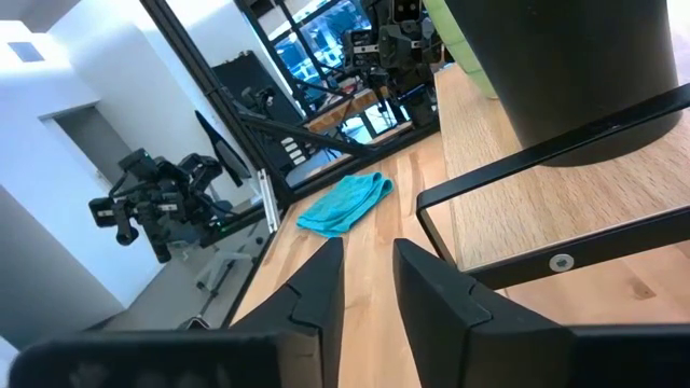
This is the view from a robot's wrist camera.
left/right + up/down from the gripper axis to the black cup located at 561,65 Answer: Move the gripper 6.9 cm to the right and 5.5 cm up.
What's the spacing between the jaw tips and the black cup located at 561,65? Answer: It's 9.8 cm.
